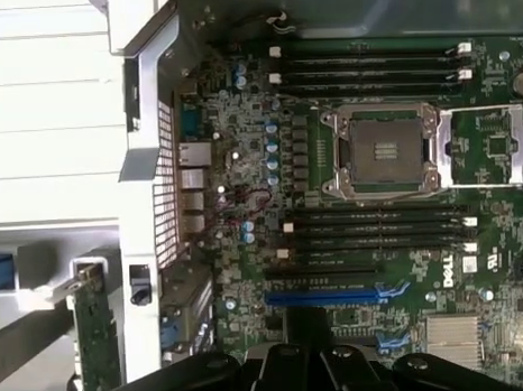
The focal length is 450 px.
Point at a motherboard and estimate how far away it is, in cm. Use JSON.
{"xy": [376, 186], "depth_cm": 35.7}
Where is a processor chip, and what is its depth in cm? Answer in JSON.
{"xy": [386, 147], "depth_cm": 35.5}
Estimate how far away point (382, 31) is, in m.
0.345
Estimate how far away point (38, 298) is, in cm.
25.8
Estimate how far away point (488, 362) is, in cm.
36.2
